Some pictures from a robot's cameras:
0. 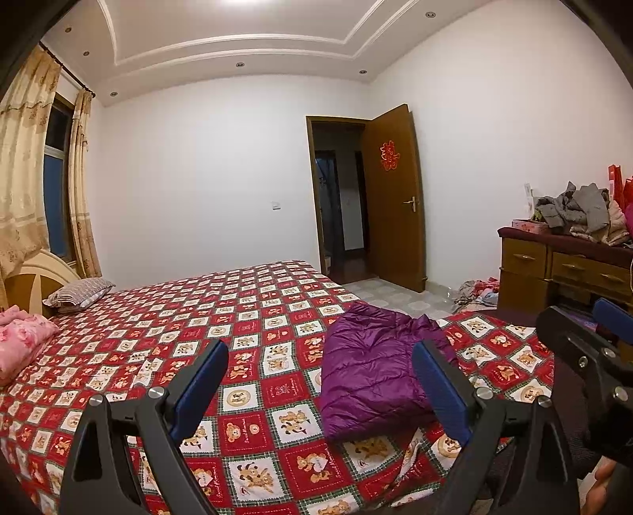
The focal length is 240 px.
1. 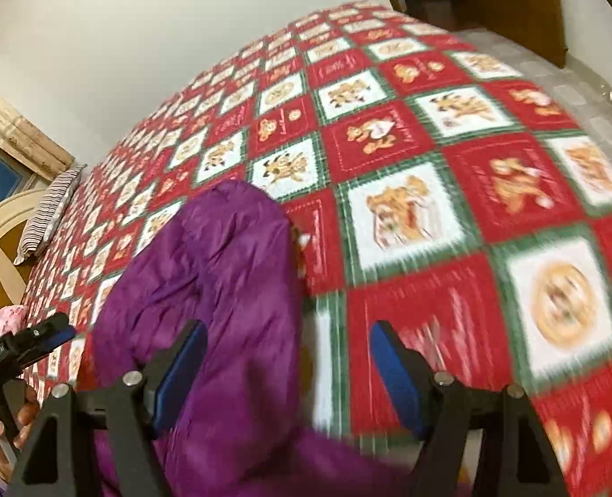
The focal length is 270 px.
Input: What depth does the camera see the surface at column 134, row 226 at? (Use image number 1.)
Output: 0.35 m
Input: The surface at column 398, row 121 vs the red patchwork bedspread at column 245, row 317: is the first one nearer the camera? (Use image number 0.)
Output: nope
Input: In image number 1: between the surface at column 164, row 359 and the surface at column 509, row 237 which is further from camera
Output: the surface at column 509, row 237
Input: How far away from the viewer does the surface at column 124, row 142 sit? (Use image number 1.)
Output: 0.83 m
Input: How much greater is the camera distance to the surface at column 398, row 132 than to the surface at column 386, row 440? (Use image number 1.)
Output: 0.10 m
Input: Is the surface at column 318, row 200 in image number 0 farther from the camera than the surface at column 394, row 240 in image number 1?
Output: yep
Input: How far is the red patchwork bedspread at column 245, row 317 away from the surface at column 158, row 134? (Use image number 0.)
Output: 2.37 m
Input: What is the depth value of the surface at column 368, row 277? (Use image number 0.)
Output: 3.39 m
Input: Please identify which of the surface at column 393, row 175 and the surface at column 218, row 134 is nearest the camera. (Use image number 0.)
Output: the surface at column 218, row 134
